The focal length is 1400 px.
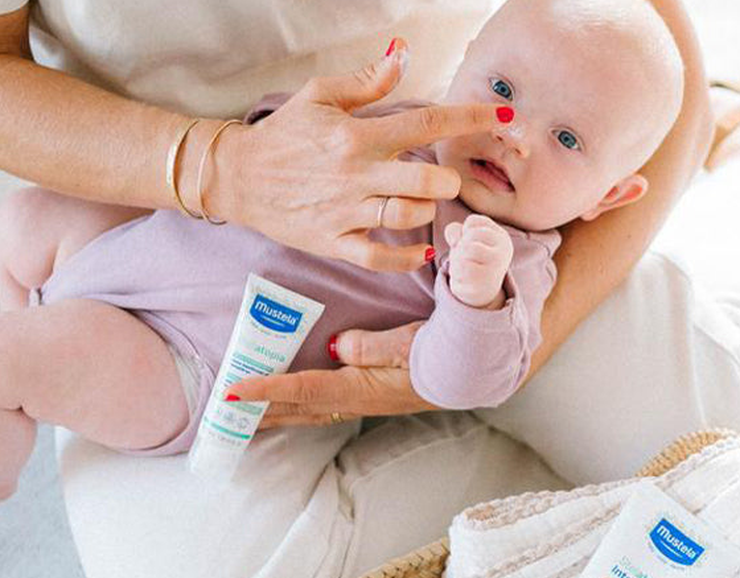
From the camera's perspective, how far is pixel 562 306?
124cm

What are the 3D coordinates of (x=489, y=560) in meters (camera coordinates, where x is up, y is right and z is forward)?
(-0.22, 0.10, 1.13)

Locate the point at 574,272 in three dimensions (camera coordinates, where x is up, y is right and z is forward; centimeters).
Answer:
(1, 18, 124)

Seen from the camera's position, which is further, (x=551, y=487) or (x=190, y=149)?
(x=551, y=487)

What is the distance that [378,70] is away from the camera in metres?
1.08

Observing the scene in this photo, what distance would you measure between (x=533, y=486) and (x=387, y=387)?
0.26m

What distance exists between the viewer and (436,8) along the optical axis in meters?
1.36

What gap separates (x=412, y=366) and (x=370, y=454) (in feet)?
0.61

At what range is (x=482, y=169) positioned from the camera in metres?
1.15

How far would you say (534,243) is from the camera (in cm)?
118

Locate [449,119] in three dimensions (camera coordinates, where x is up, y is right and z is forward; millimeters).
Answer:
(125, 59, 1047)

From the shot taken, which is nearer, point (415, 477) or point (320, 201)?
point (320, 201)

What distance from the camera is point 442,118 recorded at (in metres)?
1.04

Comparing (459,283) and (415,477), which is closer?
(459,283)

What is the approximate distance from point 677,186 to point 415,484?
37 centimetres

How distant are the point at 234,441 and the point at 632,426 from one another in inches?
14.3

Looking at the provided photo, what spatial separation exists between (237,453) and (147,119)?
293 mm

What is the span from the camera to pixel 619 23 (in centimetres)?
112

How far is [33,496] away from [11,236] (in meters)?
0.31

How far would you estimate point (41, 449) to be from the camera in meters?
1.54

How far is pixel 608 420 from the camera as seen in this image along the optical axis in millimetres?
1277
